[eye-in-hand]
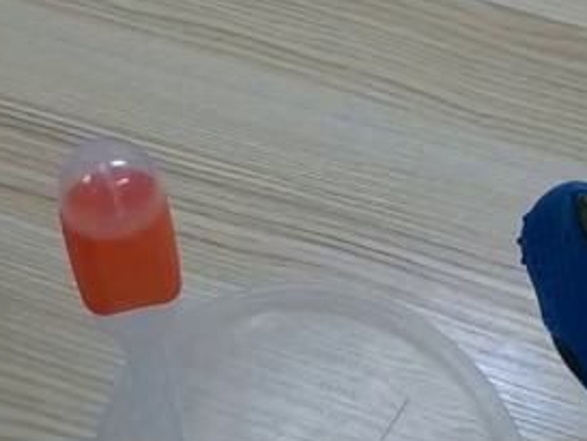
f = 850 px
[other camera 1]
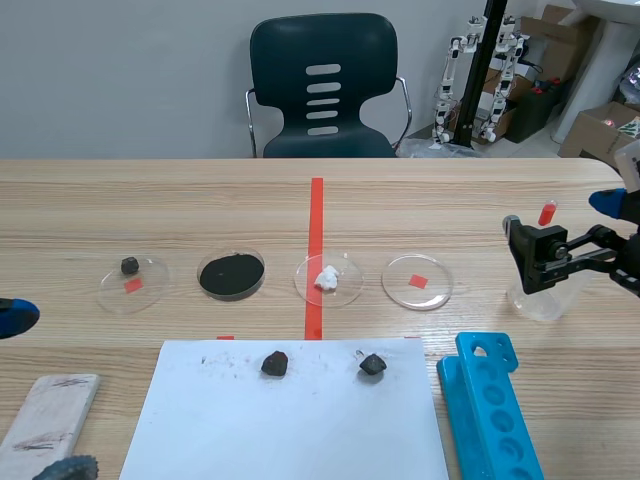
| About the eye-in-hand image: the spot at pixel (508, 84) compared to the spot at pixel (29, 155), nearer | spot at pixel (29, 155) |
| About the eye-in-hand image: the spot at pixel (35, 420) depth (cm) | 23.6 |
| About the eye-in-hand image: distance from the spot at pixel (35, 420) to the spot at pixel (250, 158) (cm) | 11.6 |
